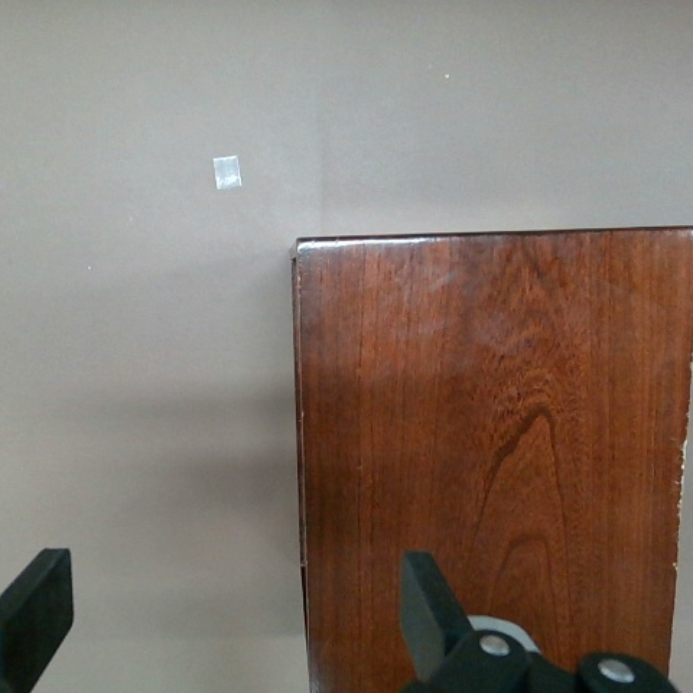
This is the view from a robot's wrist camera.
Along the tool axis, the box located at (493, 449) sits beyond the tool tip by 0.20 metres.
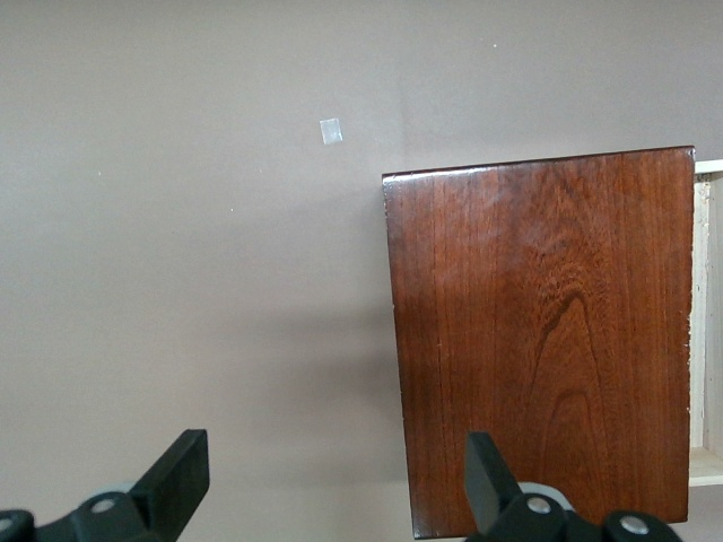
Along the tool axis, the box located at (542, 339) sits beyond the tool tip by 0.22 metres.
